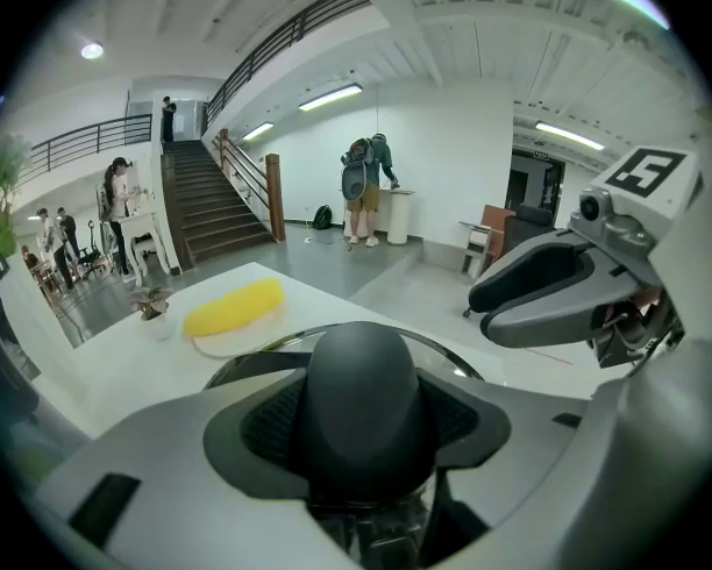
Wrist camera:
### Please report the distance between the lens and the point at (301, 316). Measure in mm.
About 274mm

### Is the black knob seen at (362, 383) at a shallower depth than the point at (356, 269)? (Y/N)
Y

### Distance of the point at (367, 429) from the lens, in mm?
About 70mm

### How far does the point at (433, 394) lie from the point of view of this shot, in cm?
About 8.4cm

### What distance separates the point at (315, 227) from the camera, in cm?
About 338.5cm

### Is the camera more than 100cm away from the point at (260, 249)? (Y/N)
Y

